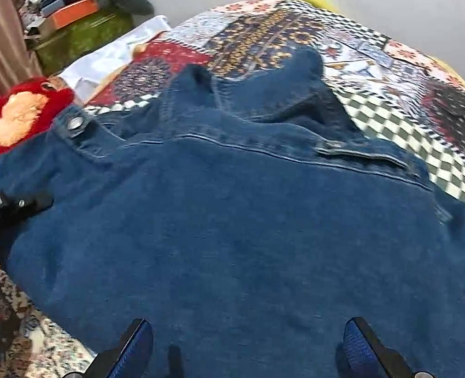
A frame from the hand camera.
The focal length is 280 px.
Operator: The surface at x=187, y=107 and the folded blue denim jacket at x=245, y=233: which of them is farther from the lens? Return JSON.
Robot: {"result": "surface at x=187, y=107"}
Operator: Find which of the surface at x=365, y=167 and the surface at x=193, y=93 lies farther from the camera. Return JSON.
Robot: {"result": "surface at x=193, y=93"}
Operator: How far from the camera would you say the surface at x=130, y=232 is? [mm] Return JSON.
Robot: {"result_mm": 198}
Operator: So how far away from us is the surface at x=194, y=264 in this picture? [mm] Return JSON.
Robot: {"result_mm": 179}
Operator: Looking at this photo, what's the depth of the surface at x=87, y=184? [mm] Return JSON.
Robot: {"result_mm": 237}
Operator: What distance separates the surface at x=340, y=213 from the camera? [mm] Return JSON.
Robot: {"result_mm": 181}
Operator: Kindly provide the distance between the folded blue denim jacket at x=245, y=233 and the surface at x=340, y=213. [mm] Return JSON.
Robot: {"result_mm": 66}
